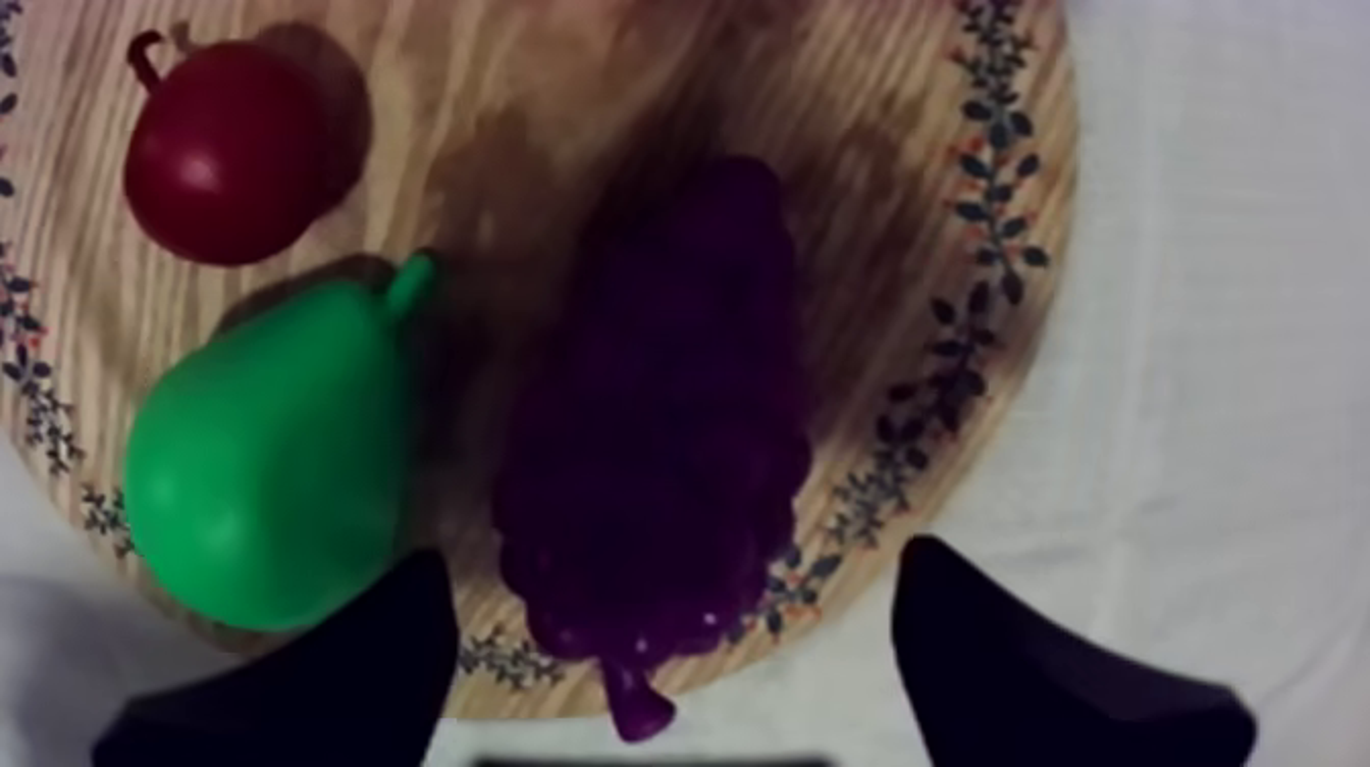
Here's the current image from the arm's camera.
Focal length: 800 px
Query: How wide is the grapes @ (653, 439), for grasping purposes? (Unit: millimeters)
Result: Approx. 57mm.
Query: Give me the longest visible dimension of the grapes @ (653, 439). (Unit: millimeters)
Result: Approx. 102mm.
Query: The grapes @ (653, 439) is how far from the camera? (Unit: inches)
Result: Approx. 5.8in.
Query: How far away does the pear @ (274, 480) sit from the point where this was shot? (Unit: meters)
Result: Approx. 0.132m.
